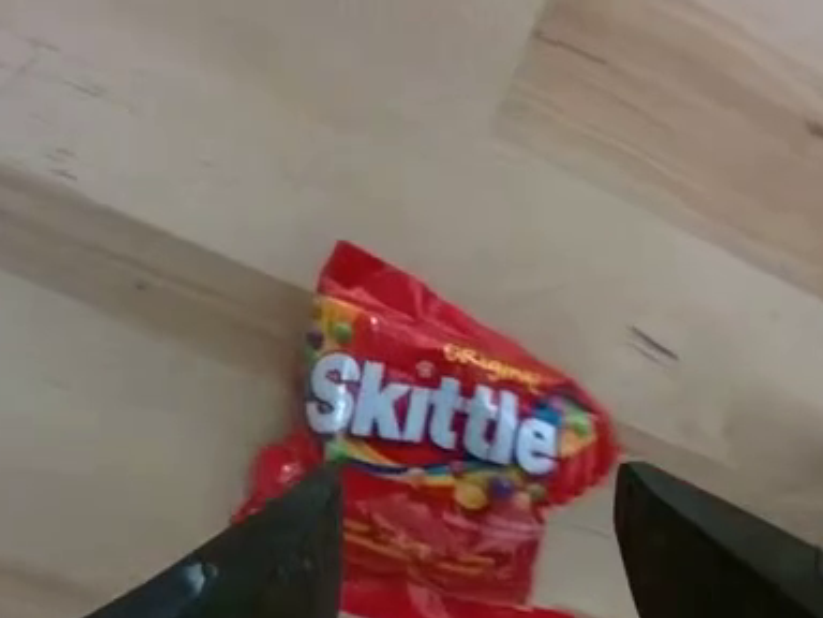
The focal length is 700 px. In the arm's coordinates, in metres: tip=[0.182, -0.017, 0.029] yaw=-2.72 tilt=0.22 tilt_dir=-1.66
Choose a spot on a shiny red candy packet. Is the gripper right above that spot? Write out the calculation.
Shiny red candy packet: at (468, 436)
Where the gripper would land: (478, 463)
Offset right in the image ≈ -0.002 m
Offset up in the image ≈ 0.005 m
Image right, in the arm's axes = (cos(yaw), sin(yaw)) = (cos(-2.72), sin(-2.72)) = (-0.912, -0.409)
Image up, in the arm's axes = (-sin(yaw), cos(yaw)) = (0.409, -0.912)
Move = offset right × image right + offset up × image up = -0.002 × (-0.912, -0.409) + 0.005 × (0.409, -0.912) = (0.004, -0.004) m
Goal = tip + move = (0.182, -0.017) + (0.004, -0.004) = (0.186, -0.021) m
Length of the move = √(0.004² + (-0.004)²) = 0.006 m
Lined up (within 0.02 m)? 0.006 < 0.02, so yes
